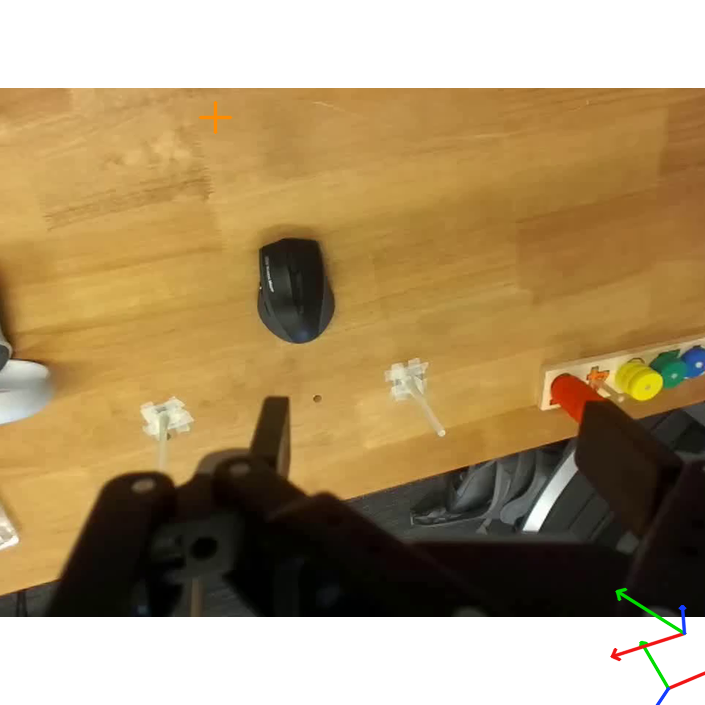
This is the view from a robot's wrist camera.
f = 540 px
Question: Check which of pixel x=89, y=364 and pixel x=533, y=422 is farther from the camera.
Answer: Pixel x=533, y=422 is further.

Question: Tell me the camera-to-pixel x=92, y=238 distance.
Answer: Close to 0.440 meters.

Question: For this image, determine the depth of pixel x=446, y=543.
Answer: Approximately 0.096 meters.

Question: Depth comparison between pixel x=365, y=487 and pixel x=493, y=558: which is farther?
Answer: Pixel x=365, y=487 is further.

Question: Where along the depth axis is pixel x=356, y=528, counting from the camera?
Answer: 0.089 meters from the camera.

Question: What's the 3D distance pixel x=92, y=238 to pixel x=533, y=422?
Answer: Roughly 0.520 meters in a straight line.

